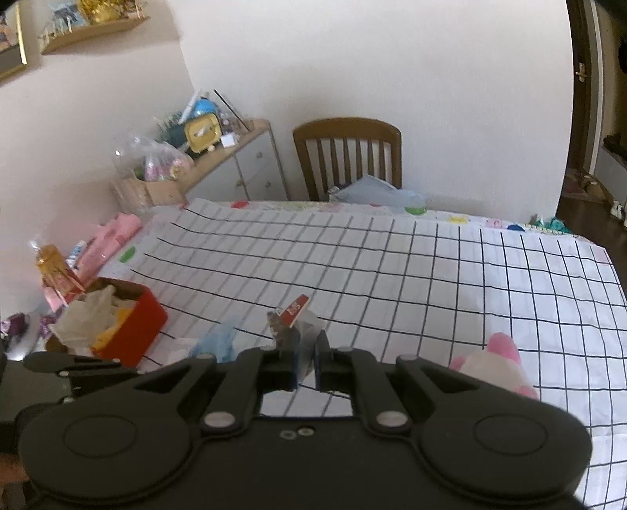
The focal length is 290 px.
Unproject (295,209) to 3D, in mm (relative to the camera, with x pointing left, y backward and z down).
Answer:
(21, -578, -117)

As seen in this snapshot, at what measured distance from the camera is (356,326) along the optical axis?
0.345 m

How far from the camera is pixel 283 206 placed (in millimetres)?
596

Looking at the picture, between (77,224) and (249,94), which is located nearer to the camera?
(77,224)

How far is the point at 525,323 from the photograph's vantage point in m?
0.281

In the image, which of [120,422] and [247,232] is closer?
[120,422]

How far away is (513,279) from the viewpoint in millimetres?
333

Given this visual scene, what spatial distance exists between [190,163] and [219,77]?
517mm

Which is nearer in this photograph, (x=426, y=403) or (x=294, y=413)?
(x=426, y=403)

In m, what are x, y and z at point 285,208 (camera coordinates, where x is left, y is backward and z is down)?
(0.042, -0.590, -0.121)

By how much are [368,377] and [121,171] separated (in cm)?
98.0

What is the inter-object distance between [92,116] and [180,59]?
54.5cm

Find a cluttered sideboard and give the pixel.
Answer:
(220,156)

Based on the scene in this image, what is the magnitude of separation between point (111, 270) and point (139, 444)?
681 mm

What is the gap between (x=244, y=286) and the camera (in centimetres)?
44.0

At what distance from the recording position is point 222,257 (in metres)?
0.508

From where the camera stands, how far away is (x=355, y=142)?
1.046m

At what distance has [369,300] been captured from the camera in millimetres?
371
